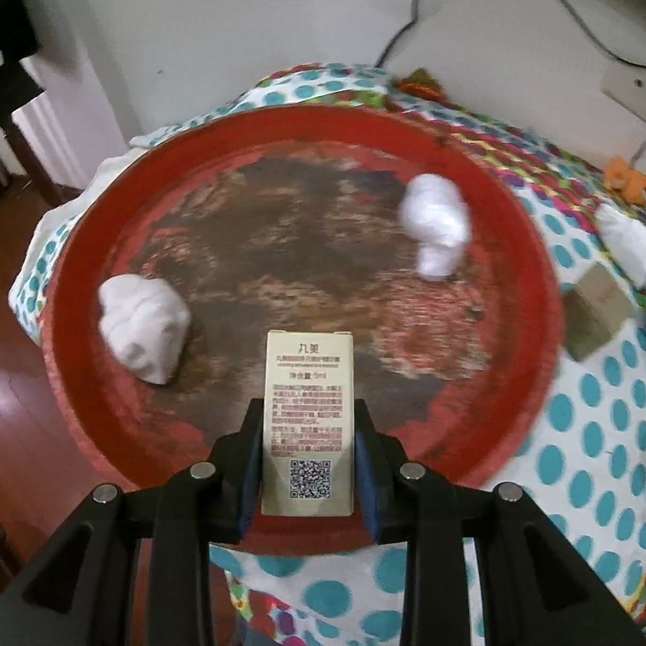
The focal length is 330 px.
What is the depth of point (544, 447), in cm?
14.4
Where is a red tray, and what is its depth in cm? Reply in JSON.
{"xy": [265, 215], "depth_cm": 23.2}
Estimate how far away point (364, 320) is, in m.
0.188
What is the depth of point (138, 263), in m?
0.217
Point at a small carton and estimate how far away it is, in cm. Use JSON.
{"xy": [307, 461], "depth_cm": 9.4}
